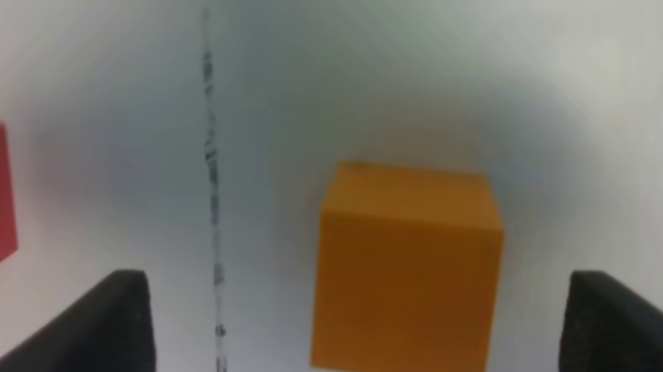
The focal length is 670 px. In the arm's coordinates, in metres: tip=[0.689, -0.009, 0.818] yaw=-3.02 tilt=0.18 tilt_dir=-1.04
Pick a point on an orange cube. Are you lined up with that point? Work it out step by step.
Orange cube: pixel (409, 275)
Where the gripper would land: (365, 248)
Gap right in the image ≈ 0.009 m
Gap up in the image ≈ -0.005 m
Image right, in the arm's axes = (cos(yaw), sin(yaw)) = (cos(-3.02), sin(-3.02)) = (-0.993, -0.121)
Image up, in the arm's axes = (-sin(yaw), cos(yaw)) = (0.121, -0.993)
Move = gap right * image right + gap up * image up = 0.009 * (-0.993, -0.121) + (-0.005) * (0.121, -0.993) = (-0.010, 0.004) m
New position = tip + move = (0.689, -0.009) + (-0.010, 0.004) = (0.679, -0.005) m
Distance to move = sqrt((-0.010)^2 + 0.004^2) = 0.011 m
Lined up (within 0.02 m)? 0.011 < 0.02, so yes
